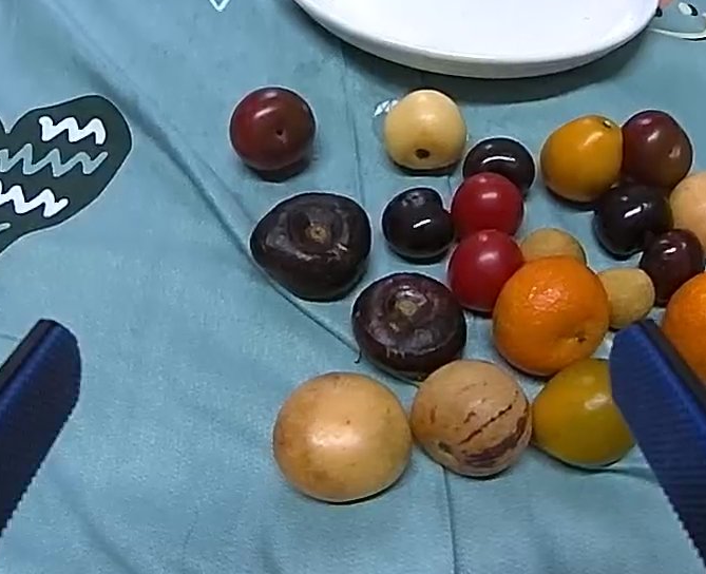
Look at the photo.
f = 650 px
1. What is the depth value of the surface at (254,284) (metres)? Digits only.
0.271
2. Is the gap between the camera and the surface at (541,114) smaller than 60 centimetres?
Yes
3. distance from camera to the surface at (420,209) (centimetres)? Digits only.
27.0
